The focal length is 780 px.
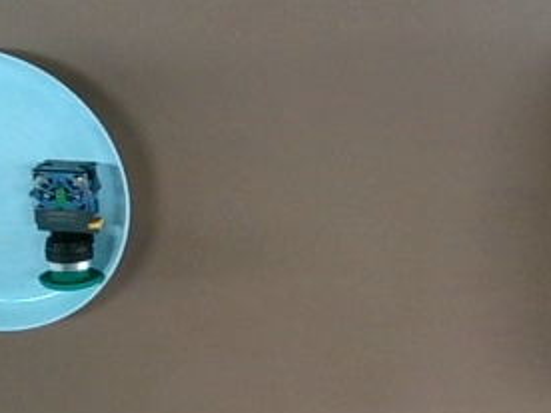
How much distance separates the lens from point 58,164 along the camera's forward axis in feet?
1.626

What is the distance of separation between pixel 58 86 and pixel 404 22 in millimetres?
210

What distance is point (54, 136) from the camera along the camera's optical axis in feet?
1.644

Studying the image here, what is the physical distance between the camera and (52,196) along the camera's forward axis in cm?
48.6

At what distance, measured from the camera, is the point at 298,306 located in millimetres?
527

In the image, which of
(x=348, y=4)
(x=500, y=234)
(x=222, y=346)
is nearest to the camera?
(x=348, y=4)

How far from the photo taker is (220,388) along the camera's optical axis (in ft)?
1.808

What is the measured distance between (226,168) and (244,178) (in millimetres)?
13

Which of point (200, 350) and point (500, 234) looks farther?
point (200, 350)

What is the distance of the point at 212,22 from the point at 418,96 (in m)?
0.133

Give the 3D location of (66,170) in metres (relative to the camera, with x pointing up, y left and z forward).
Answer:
(0.021, 0.126, 0.485)

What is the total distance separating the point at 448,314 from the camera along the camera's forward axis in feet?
1.712

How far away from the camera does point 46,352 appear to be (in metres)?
0.551

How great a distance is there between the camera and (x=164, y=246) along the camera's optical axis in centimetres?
52.1

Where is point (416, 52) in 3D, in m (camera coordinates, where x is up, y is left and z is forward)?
(0.093, -0.086, 0.472)

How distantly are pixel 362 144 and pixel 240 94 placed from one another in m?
0.082

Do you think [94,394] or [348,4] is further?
[94,394]

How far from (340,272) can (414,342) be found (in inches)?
2.90

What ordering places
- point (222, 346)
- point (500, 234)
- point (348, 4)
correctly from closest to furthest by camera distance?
1. point (348, 4)
2. point (500, 234)
3. point (222, 346)

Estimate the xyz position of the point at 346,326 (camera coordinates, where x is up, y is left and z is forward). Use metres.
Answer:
(-0.083, -0.049, 0.530)

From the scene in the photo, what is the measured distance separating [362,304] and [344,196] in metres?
0.078

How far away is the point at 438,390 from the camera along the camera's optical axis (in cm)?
53.9

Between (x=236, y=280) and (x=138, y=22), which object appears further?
(x=236, y=280)
